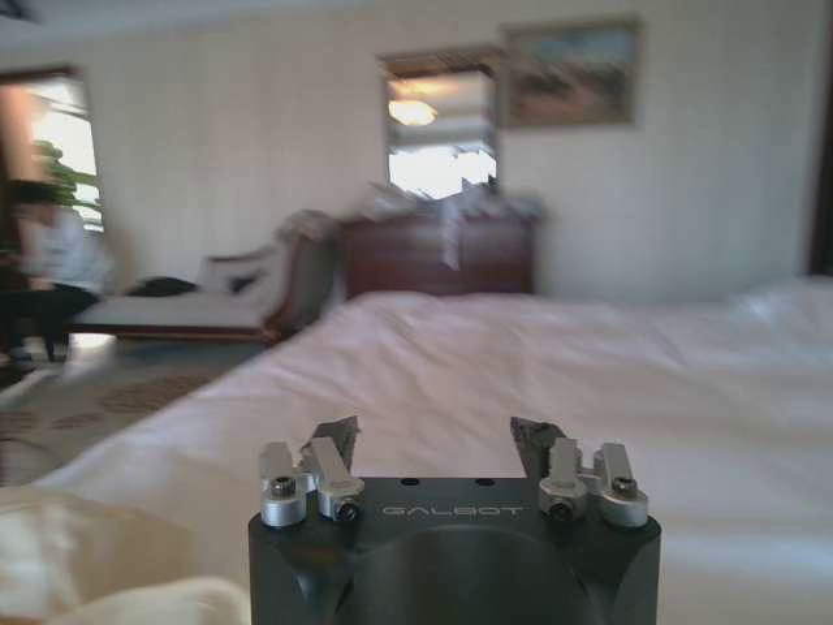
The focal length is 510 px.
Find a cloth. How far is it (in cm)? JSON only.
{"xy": [68, 257], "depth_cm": 320.6}
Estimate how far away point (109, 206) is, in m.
3.91
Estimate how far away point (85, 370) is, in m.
3.16
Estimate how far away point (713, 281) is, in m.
3.14
